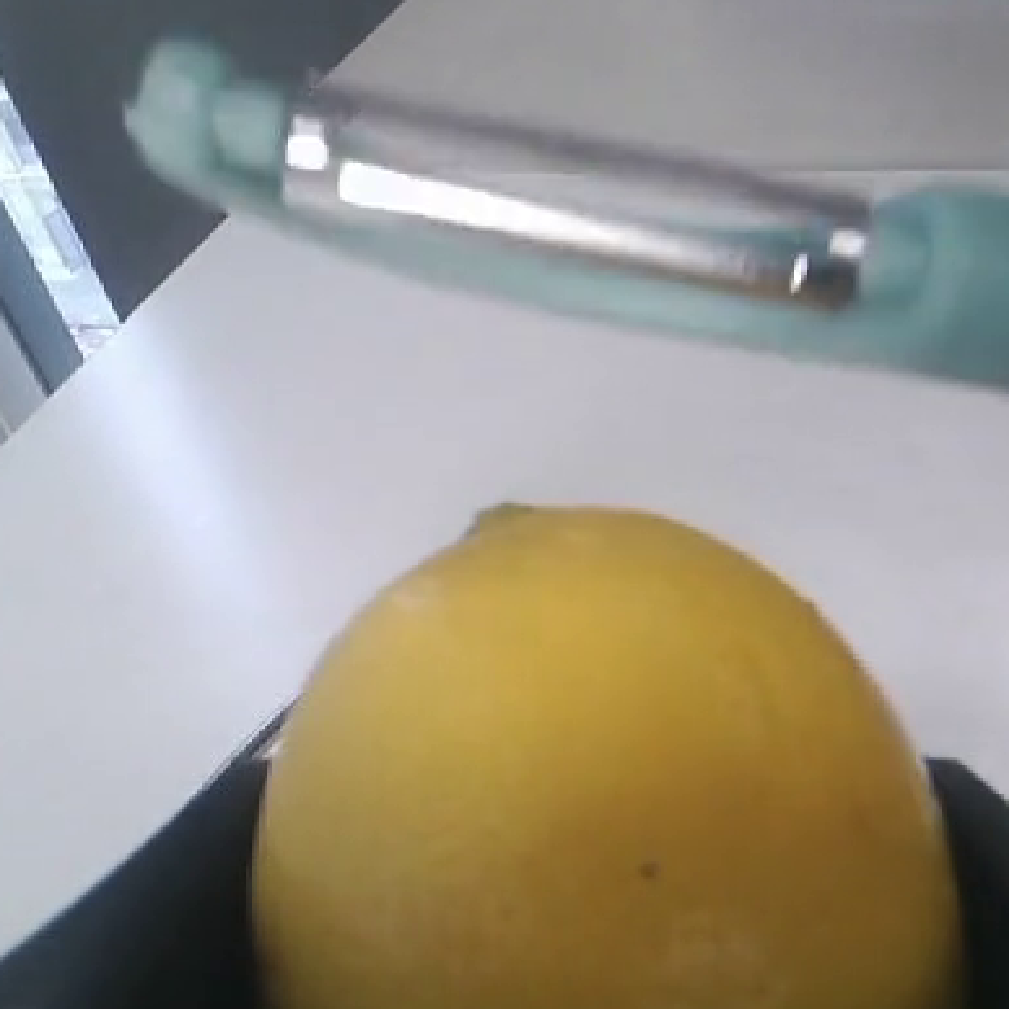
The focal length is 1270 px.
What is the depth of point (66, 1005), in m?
0.076
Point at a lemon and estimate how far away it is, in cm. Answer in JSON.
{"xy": [610, 903], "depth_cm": 8.2}
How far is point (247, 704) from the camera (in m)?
0.511
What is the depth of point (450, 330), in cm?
69.5
